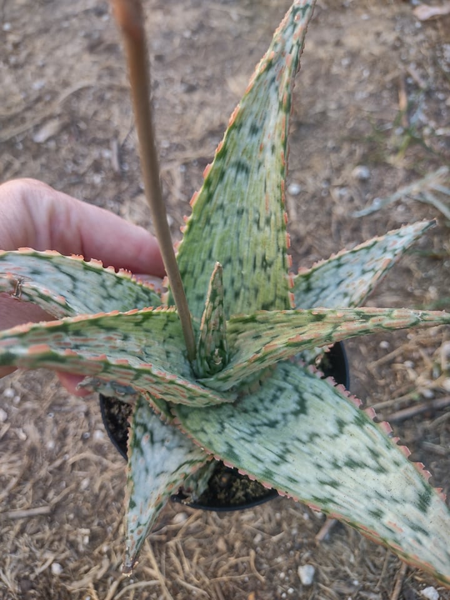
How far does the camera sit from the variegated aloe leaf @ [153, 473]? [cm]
24.4 centimetres
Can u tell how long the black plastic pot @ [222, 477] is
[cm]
9.1 centimetres
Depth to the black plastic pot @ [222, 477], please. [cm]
30.1 centimetres
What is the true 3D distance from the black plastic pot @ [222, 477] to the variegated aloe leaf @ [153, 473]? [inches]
2.5 inches
